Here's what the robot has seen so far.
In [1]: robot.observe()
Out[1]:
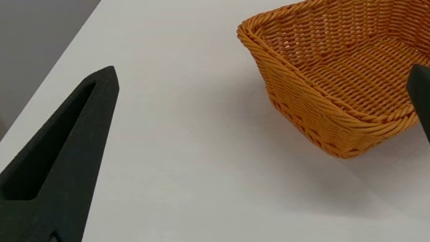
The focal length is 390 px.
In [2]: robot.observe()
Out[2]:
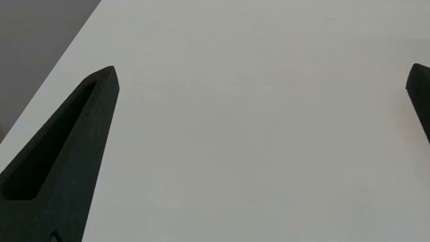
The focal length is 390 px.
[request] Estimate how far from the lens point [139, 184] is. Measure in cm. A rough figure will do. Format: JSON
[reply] {"answer_cm": 35}
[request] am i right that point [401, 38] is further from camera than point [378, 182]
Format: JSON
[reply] {"answer": true}
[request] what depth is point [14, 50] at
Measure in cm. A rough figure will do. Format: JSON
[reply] {"answer_cm": 83}
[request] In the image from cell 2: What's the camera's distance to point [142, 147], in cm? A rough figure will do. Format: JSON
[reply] {"answer_cm": 38}
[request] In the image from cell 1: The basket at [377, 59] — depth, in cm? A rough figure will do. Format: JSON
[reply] {"answer_cm": 49}
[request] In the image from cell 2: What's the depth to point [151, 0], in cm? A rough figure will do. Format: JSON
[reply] {"answer_cm": 59}
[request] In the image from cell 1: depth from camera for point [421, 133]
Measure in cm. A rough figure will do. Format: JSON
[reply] {"answer_cm": 40}
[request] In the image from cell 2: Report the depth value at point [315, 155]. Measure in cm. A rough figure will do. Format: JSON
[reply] {"answer_cm": 38}
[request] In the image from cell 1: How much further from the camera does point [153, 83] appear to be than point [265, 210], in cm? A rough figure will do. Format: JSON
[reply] {"answer_cm": 11}
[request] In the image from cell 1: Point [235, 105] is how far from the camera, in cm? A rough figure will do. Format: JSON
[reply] {"answer_cm": 42}
